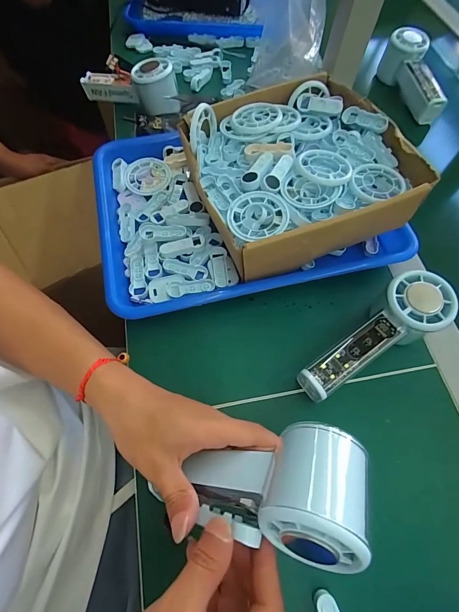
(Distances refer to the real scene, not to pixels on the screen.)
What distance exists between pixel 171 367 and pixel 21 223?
50.4 cm

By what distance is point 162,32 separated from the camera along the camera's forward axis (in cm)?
54.8

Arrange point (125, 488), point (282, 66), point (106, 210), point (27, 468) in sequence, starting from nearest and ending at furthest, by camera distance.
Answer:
point (27, 468), point (125, 488), point (106, 210), point (282, 66)

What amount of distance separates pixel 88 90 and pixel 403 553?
0.671 m

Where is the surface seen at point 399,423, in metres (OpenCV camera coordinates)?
(0.161, 0.111, 0.311)

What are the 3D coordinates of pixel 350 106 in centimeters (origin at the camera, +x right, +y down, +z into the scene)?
(13.3, -22.0, 35.1)

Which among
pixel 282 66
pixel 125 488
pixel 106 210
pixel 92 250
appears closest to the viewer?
pixel 125 488

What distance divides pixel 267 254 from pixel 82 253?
536 millimetres

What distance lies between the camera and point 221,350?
367mm

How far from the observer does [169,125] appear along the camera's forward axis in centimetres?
42.9

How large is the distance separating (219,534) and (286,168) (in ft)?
1.012

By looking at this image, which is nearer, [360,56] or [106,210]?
[106,210]

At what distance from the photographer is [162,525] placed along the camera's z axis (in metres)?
0.265

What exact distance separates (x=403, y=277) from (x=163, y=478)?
0.840 ft

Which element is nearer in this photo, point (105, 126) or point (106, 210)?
point (106, 210)

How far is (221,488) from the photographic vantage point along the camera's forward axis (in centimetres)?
21.4

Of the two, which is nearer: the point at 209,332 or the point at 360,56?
the point at 209,332

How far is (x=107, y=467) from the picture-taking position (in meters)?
0.326

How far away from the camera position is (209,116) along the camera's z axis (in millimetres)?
343

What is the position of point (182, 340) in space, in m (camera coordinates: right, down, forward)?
(-0.054, 0.039, 0.370)

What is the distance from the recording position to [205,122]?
34.8cm

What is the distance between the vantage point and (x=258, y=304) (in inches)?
13.80

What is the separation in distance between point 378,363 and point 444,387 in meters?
0.067
